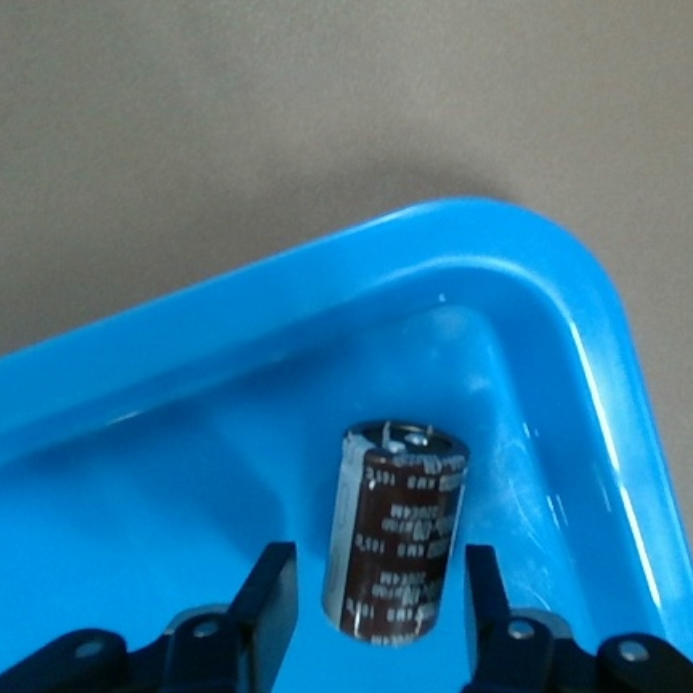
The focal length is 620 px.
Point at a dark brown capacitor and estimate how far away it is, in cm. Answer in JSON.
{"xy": [398, 534], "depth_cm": 13.4}
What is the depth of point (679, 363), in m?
0.167
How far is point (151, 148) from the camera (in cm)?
14.6
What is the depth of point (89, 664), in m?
0.104
